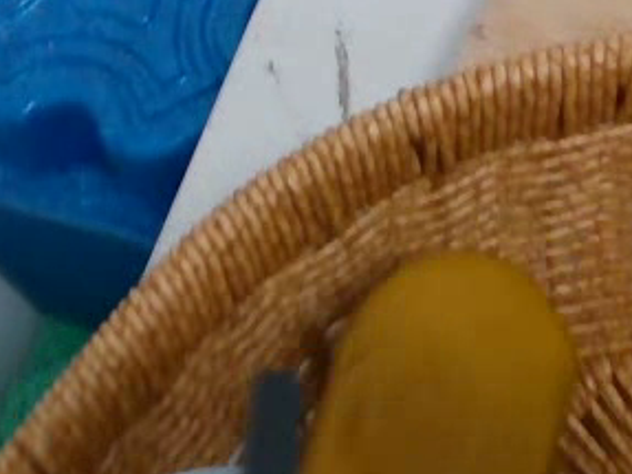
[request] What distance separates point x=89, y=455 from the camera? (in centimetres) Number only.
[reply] 25.3
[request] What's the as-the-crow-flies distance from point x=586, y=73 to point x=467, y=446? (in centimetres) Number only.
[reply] 7.5
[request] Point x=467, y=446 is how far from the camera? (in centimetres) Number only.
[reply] 25.5
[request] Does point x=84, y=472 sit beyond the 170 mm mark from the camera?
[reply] yes
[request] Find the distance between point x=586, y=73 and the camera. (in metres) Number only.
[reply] 0.259
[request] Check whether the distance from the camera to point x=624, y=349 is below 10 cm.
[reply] no
